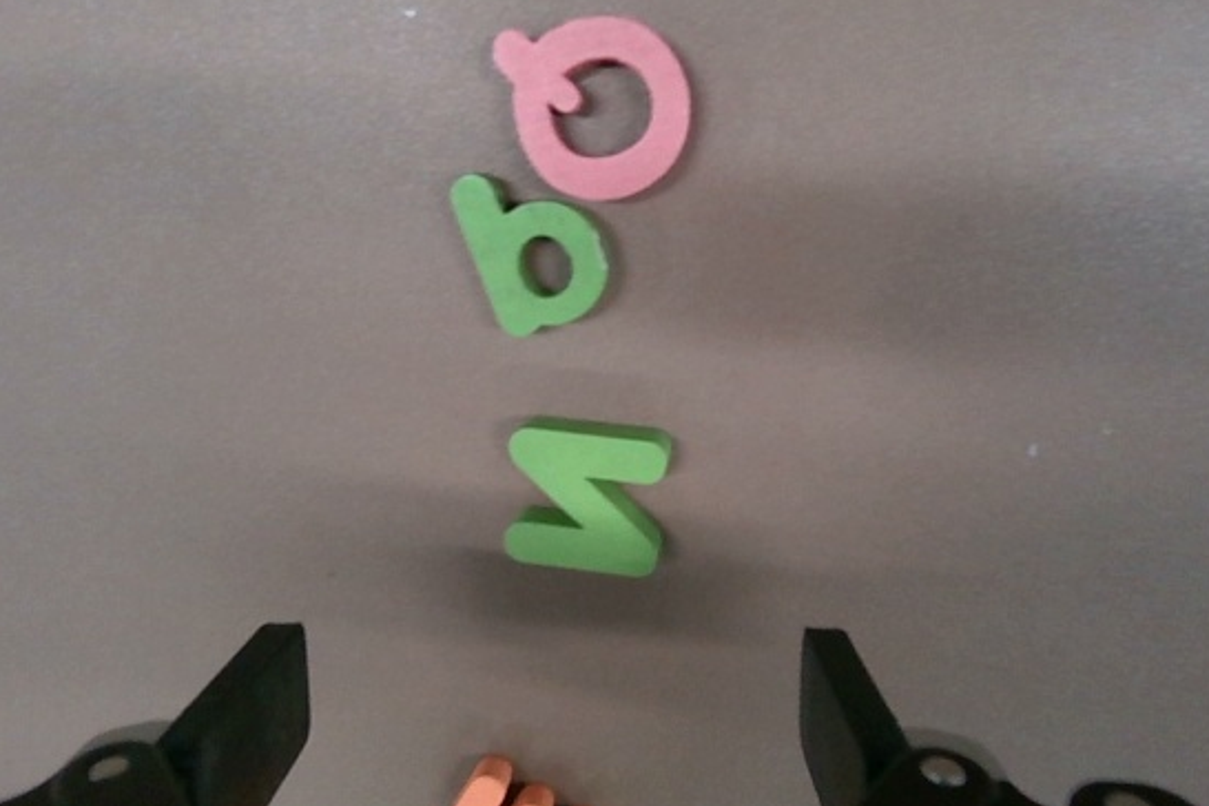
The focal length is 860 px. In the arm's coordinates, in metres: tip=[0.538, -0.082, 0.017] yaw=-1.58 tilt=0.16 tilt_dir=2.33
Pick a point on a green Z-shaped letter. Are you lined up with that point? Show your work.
Green Z-shaped letter: pixel (579, 463)
Where the gripper would land: (574, 609)
Offset right in the image ≈ 0.004 m
Offset up in the image ≈ 0.037 m
Image right, in the arm's axes = (cos(yaw), sin(yaw)) = (cos(-1.58), sin(-1.58)) = (-0.009, -1.000)
Image up, in the arm's axes = (-sin(yaw), cos(yaw)) = (1.000, -0.009)
Move = offset right × image right + offset up × image up = 0.004 × (-0.009, -1.000) + 0.037 × (1.000, -0.009) = (0.037, -0.004) m
Target = tip + move = (0.538, -0.082) + (0.037, -0.004) = (0.575, -0.086) m
Length of the move = √(0.037² + (-0.004)²) = 0.037 m
Lined up (within 0.02 m)? 0.037 ≥ 0.02, so no
